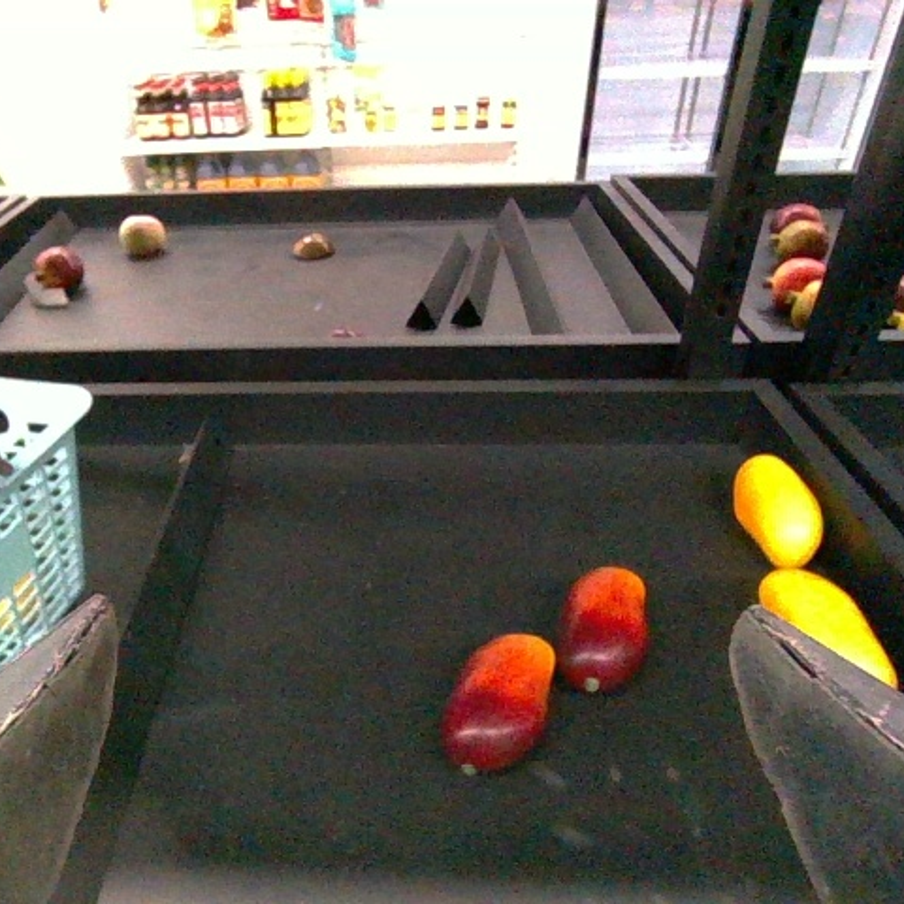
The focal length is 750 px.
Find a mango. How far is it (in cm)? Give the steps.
Location: (778, 509)
Edges: (742, 465), (814, 555)
Size in pixels = sqrt((814 - 742)^2 + (555 - 465)^2) = 115 px
Physical size ≈ 11.1 cm
Distance = focal length * physical size / size in pixels = 750 * 11.1 / 115 = 72.4 cm
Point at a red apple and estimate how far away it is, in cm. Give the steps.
Location: (57, 268)
Edges: (34, 268), (83, 268)
Size in pixels = 83 - 34 = 49 px
Physical size ≈ 7.9 cm
Distance = focal length * physical size / size in pixels = 750 * 7.9 / 49 = 120.9 cm
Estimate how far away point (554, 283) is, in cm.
126.5
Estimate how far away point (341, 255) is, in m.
1.39
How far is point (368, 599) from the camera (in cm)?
65.9
